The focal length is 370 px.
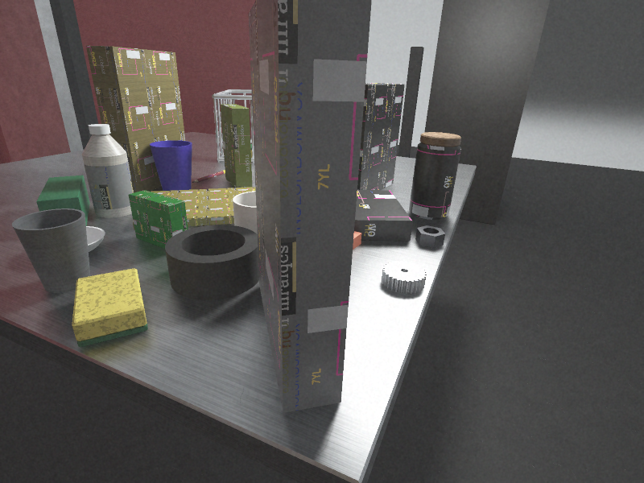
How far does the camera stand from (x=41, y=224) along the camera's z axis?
438mm

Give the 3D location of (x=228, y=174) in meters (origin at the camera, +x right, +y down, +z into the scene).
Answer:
(-0.218, -0.156, 0.866)

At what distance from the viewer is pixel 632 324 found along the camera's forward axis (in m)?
1.45

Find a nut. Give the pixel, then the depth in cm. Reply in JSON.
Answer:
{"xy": [431, 238], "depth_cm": 57.3}

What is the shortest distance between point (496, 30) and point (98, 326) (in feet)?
7.70

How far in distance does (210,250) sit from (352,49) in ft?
1.21

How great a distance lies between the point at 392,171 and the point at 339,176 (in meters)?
0.70

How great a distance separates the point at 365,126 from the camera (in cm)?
71.4

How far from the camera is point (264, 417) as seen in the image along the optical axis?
286 mm

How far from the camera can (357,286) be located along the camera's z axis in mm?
467

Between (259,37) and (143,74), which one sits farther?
(143,74)

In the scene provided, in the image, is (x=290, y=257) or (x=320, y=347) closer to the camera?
(x=290, y=257)

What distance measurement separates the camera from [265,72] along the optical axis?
246 millimetres

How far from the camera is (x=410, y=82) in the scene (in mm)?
2158

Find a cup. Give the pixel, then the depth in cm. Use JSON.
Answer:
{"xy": [55, 246], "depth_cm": 40.4}

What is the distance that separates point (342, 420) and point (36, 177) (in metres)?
0.92

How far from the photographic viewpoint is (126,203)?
655mm

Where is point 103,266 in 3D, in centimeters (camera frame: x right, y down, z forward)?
(-28.7, 3.3, 49.0)

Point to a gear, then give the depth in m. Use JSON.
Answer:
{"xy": [403, 277], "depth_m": 0.457}

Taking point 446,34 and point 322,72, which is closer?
point 322,72
